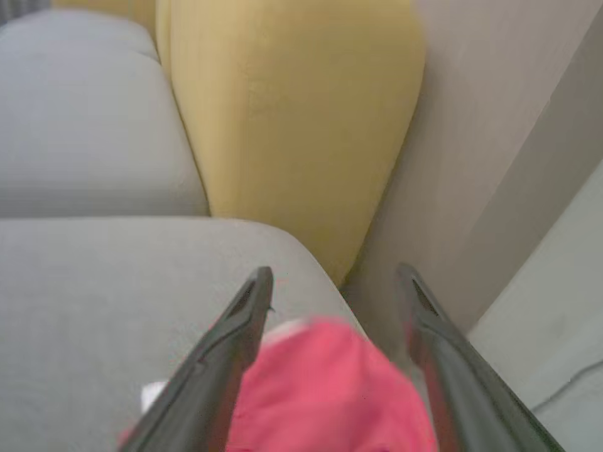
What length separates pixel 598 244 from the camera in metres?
0.472

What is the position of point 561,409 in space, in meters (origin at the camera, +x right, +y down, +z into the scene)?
(0.512, 0.361, 0.524)

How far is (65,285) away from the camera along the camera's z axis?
0.258 m

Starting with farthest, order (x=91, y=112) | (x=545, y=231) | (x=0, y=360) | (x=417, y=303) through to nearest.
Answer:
(x=91, y=112), (x=545, y=231), (x=0, y=360), (x=417, y=303)

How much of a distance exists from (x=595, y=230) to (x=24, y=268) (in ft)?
2.490

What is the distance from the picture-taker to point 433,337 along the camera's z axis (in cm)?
7.2

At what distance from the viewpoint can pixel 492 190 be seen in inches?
16.32

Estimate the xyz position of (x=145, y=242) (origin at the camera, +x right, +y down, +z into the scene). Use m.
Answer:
(-0.161, 0.018, 0.334)

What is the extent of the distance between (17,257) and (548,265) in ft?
2.502

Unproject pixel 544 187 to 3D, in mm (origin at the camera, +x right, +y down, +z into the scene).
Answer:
(375, -61, 446)

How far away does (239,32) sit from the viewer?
415 mm

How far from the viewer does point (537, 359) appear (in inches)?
22.39

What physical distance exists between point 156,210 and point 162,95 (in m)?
0.522

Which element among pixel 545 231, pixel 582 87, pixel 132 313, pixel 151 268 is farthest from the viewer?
pixel 545 231

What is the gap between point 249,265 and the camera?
337mm

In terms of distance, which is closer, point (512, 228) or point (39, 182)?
point (39, 182)

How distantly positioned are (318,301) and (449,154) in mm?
316

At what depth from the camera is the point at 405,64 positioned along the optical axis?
44.5cm

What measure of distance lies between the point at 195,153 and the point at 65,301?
466 mm

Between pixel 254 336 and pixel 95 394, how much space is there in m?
0.170

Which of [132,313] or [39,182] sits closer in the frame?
[132,313]

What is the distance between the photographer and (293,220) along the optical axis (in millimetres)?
530

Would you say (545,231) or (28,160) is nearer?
(28,160)
